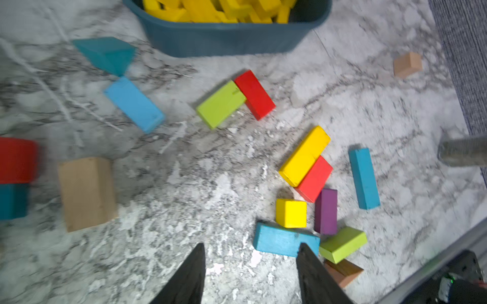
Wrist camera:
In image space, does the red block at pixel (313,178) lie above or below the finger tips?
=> above
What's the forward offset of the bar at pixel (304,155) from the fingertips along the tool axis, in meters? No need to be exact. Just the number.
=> 0.15
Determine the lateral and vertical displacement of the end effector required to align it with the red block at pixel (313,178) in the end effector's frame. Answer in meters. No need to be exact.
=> right by 0.09, then down by 0.05
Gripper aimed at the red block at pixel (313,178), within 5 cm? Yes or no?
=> no
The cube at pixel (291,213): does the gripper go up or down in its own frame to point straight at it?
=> down
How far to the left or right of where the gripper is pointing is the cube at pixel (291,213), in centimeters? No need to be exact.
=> right by 5
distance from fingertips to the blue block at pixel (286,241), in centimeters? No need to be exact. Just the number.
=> 14
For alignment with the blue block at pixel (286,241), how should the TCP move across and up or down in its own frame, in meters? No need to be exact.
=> right by 0.05, then down by 0.10
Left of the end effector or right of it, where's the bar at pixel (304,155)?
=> right
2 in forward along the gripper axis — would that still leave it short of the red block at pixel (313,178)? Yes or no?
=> yes
